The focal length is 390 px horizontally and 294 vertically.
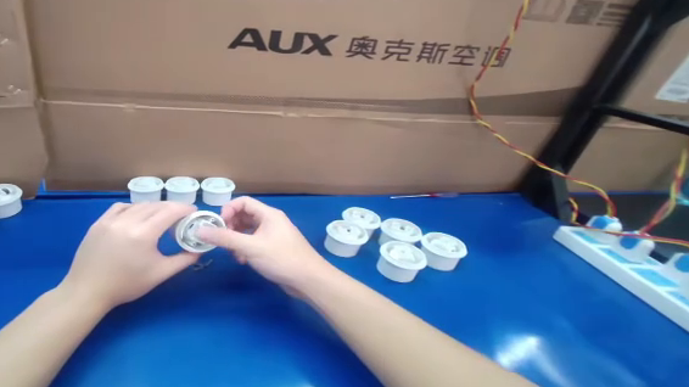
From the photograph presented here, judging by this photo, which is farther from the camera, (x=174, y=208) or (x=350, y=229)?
(x=350, y=229)

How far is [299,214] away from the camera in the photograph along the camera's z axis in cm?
66.8

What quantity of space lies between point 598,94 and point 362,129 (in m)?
0.362

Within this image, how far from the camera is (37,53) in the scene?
34.3cm

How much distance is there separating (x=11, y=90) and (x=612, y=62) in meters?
0.814

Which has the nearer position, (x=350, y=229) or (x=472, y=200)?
(x=350, y=229)

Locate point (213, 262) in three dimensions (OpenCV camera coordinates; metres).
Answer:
(-0.148, 0.102, 0.437)

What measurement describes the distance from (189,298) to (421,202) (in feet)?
1.491

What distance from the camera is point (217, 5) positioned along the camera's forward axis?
1.206ft

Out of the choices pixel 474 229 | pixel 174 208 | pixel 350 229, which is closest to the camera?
pixel 174 208

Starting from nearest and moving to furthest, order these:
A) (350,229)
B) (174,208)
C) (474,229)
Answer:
(174,208) → (350,229) → (474,229)

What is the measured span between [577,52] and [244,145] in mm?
506

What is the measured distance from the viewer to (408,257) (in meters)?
0.498

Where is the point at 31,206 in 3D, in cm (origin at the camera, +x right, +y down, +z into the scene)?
(-41.9, 3.3, 45.1)

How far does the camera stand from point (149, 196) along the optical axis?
0.508 meters

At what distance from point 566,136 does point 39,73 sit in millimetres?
788

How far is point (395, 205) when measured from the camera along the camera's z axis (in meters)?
0.715

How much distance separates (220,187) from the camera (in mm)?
541

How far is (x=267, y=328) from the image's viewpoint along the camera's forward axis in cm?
38.1

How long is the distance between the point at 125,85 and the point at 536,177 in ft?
2.309

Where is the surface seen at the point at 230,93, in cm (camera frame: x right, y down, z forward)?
(-14.1, -16.5, 45.4)

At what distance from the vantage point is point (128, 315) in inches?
13.84
